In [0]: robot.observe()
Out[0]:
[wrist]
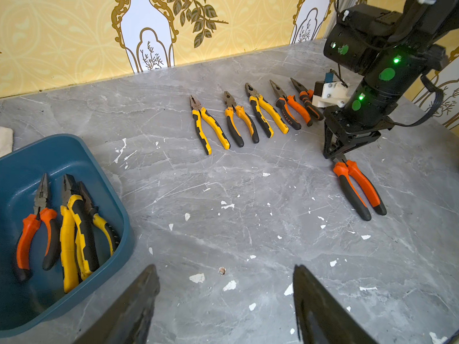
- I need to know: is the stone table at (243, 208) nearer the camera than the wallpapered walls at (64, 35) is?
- Yes.
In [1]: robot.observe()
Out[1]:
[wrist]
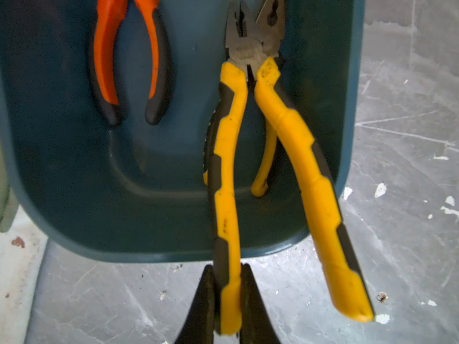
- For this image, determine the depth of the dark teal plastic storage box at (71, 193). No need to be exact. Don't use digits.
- Eleven centimetres.
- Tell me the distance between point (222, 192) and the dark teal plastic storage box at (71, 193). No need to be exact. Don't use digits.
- Nine centimetres.
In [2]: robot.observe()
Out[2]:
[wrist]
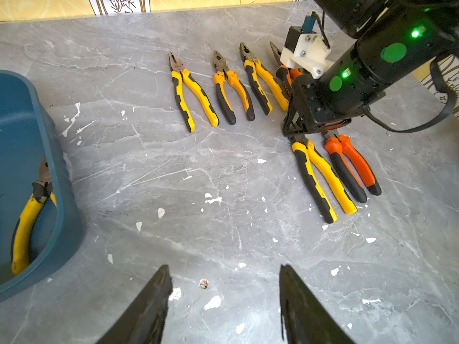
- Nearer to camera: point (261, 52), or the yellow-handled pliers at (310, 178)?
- The yellow-handled pliers at (310, 178).
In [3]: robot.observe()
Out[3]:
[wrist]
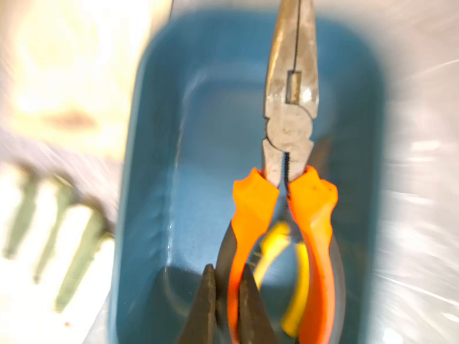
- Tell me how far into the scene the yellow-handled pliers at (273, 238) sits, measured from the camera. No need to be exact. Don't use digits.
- Seventeen centimetres.
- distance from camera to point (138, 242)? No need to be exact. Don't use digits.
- Fourteen centimetres.
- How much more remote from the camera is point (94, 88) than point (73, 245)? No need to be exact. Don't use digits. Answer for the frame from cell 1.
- Three centimetres.
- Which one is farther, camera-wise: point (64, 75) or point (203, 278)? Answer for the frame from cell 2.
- Point (64, 75).
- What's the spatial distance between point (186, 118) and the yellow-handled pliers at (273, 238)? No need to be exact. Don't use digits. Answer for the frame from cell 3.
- Thirteen centimetres.
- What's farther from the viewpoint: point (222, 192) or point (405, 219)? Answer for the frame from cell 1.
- Point (405, 219).
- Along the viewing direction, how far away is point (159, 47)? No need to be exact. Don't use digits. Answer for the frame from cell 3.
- Thirteen centimetres.
